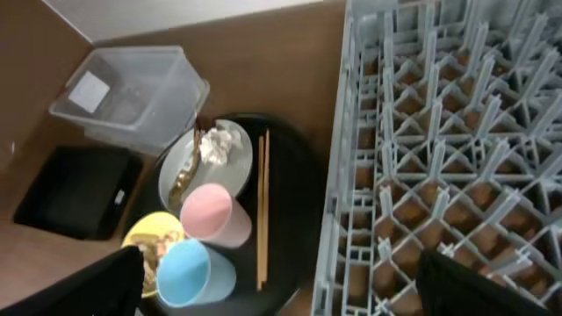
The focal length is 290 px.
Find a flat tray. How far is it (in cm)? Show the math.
Pixel: (71, 190)
Edge pixels: (59, 233), (98, 147)
Apparent span = √((98 - 59)² + (233 - 147)²) = 94 px
Real span ≈ 19.7 cm
Distance from the camera = focal length · real span / apparent span = 290 · 19.7 / 94 = 60.8 cm
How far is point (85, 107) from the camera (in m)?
0.678
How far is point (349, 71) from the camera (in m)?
0.392
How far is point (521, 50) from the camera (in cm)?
37.3
